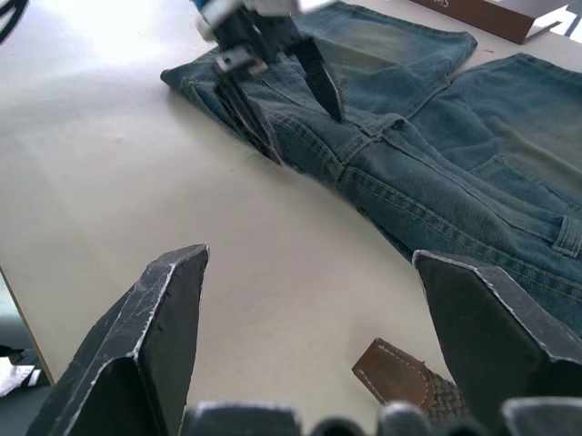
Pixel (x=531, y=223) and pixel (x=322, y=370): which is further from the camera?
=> Pixel (x=531, y=223), I'd say.
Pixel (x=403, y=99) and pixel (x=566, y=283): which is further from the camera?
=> Pixel (x=403, y=99), I'd say.
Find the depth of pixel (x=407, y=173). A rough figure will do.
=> Close to 268 mm.
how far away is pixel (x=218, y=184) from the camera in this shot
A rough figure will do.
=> Depth: 287 mm.
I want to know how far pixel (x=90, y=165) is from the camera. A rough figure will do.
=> Depth: 289 mm.
